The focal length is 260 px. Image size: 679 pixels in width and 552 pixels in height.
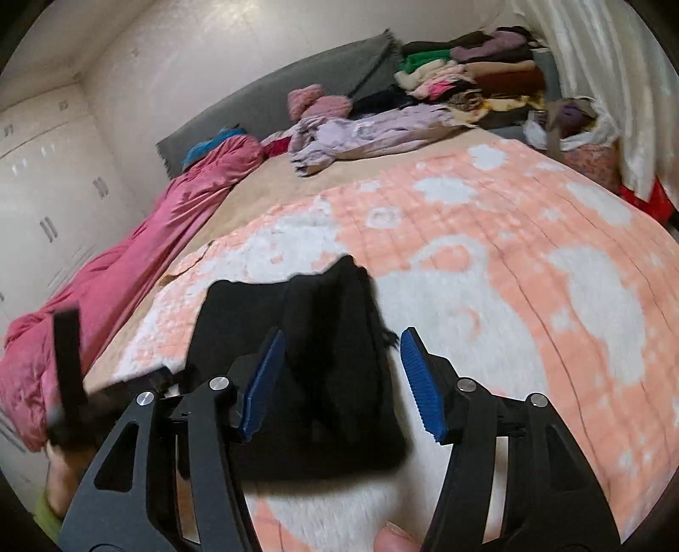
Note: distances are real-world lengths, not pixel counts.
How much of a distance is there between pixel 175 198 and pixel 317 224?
785 millimetres

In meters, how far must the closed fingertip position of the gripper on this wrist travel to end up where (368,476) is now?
0.110

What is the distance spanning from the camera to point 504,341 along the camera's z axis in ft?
0.590

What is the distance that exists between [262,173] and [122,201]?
2077 mm

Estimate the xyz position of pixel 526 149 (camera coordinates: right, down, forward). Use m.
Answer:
(0.422, -0.273, 0.429)

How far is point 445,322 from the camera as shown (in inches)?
8.80

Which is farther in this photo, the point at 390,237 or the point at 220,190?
the point at 220,190

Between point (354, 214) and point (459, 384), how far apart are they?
40.8cm

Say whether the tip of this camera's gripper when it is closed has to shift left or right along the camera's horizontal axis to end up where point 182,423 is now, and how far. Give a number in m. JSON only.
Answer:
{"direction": "left", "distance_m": 0.050}

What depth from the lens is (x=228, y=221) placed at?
790mm

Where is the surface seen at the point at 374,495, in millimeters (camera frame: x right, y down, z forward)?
(24, 153, 129)

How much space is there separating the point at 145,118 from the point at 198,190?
179.3 centimetres

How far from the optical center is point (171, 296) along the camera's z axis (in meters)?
0.510

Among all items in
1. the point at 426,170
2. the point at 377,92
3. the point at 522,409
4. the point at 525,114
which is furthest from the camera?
the point at 377,92

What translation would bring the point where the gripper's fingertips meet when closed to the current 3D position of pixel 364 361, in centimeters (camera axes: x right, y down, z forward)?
(1.8, 3.3, 6.1)

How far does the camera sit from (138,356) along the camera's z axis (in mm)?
369

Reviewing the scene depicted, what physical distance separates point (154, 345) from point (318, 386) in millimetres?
384

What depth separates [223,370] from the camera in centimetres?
21.6

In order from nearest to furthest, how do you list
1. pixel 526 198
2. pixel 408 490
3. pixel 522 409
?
pixel 522 409
pixel 408 490
pixel 526 198

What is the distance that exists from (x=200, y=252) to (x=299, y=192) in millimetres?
322

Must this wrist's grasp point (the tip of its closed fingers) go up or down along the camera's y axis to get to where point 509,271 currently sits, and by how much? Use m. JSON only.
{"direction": "up", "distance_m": 0.036}

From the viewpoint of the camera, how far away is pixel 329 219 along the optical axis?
0.471 m

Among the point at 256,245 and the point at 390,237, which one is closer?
the point at 390,237

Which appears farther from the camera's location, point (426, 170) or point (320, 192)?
point (320, 192)

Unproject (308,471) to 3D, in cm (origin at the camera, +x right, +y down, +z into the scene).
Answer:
(-2.2, 14.4, 14.7)

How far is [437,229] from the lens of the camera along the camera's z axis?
335 millimetres

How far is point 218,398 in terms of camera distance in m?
0.068
